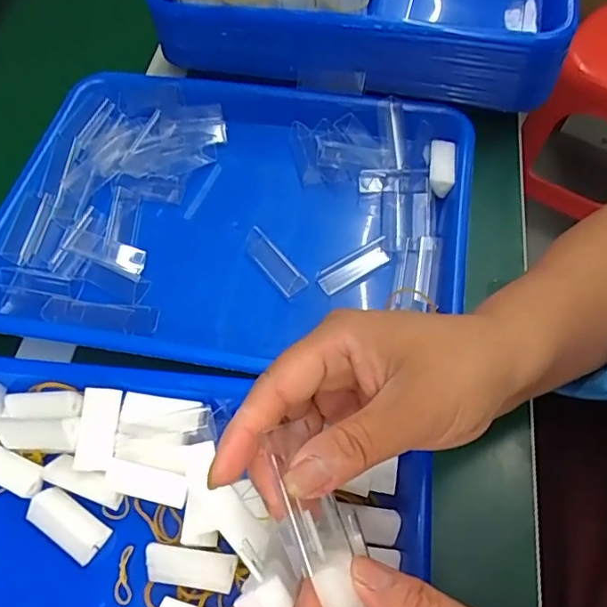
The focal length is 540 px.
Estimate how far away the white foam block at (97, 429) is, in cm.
30.6
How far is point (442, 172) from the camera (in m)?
0.409
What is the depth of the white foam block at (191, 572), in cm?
28.3
